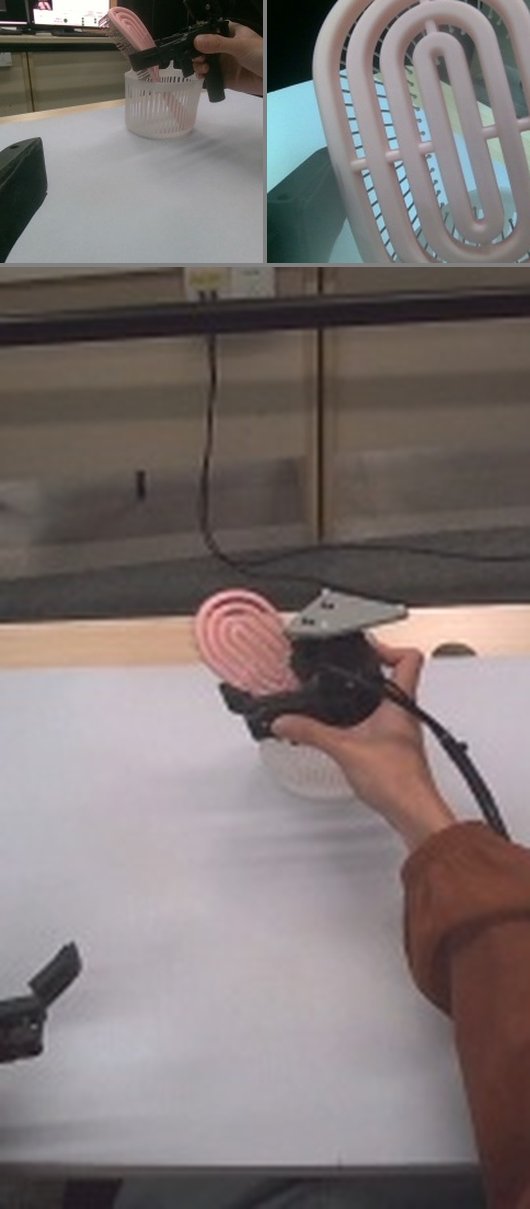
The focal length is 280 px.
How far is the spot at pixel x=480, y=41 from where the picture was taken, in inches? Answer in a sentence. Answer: From the lens, the spot at pixel x=480, y=41 is about 2.6 inches away.
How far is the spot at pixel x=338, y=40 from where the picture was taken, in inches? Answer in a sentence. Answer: From the lens, the spot at pixel x=338, y=40 is about 3.0 inches away.
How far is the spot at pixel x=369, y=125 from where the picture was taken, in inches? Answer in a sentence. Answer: From the lens, the spot at pixel x=369, y=125 is about 2.9 inches away.
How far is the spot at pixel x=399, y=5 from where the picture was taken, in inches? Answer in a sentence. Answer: From the lens, the spot at pixel x=399, y=5 is about 2.9 inches away.
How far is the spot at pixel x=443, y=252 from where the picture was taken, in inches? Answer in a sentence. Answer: From the lens, the spot at pixel x=443, y=252 is about 2.8 inches away.
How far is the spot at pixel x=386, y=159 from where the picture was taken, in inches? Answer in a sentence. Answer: From the lens, the spot at pixel x=386, y=159 is about 2.9 inches away.
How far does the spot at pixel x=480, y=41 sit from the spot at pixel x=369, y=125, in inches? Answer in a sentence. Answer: Taking depth into account, the spot at pixel x=369, y=125 and the spot at pixel x=480, y=41 are 1.4 inches apart.
